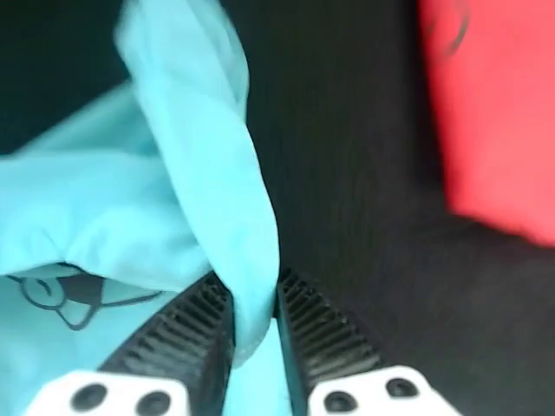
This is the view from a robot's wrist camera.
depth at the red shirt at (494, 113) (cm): 16.7
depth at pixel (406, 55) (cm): 18.8
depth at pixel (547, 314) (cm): 19.7
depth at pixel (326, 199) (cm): 20.4
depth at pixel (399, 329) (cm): 21.0
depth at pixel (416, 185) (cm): 19.7
